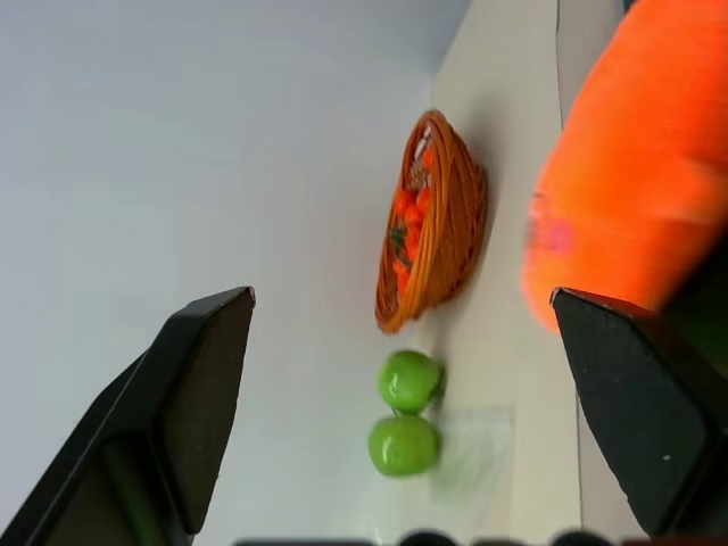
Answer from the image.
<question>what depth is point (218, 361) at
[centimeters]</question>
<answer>8 cm.</answer>
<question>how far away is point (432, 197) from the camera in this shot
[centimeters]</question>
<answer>41 cm.</answer>
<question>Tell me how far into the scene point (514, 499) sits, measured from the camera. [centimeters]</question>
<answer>32 cm.</answer>
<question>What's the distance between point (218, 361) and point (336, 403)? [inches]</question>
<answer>22 in.</answer>
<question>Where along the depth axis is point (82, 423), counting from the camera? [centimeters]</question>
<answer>6 cm.</answer>
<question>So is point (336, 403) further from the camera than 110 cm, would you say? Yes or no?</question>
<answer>No.</answer>
